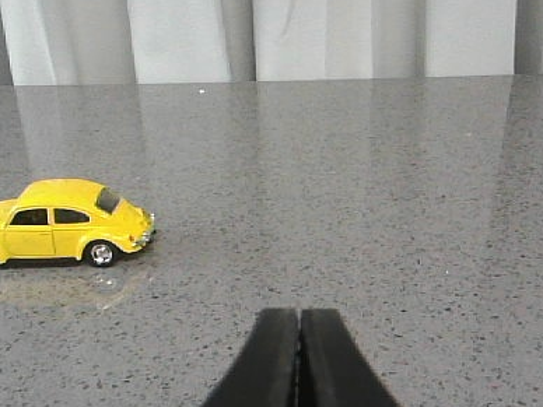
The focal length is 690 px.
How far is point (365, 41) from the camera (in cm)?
74.2
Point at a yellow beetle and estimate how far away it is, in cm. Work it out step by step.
Position in the image: (73, 218)
Edges: (49, 179), (51, 257)
Apparent size = √((51 − 49)² + (257 − 179)²) = 78 px
Real size ≈ 4.6 cm
Distance = focal length × real size / apparent size = 690 × 4.6 / 78 = 40.7 cm
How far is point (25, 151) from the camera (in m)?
0.570
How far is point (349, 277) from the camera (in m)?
0.372
